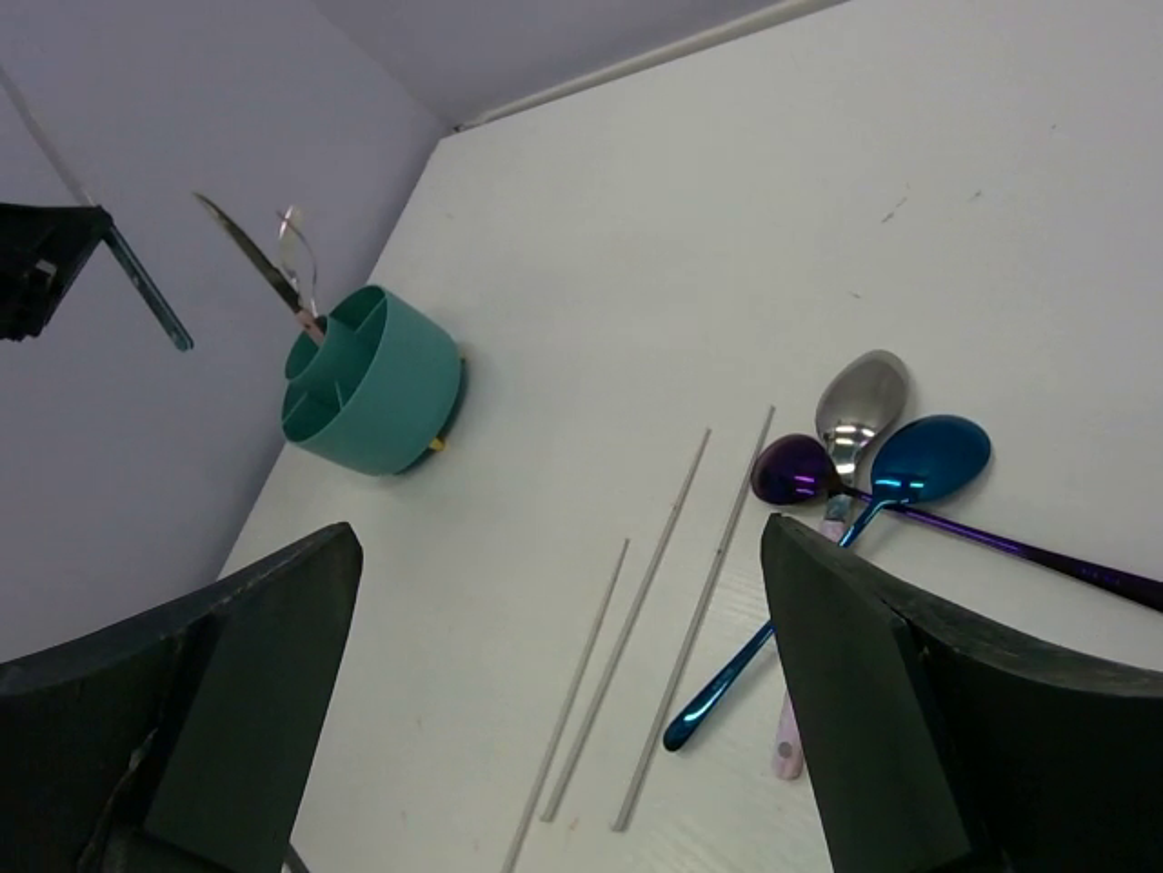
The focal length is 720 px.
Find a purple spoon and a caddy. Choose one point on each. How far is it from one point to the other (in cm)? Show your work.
Purple spoon: pixel (795, 470), depth ≈ 35.5 cm
Caddy: pixel (373, 386), depth ≈ 53.8 cm
Offset across the image ≈ 26.8 cm
Depth offset = 53.8 - 35.5 = 18.3 cm
Straight-line distance = sqrt(offset across the image^2 + depth offset^2) = sqrt(26.8^2 + 18.3^2) = 32.5 cm
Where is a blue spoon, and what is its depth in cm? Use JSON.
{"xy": [929, 455], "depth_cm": 31.4}
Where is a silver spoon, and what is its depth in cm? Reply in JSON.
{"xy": [862, 391], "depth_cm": 35.1}
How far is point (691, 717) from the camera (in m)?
0.339
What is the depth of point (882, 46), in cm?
46.6
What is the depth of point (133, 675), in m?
0.075
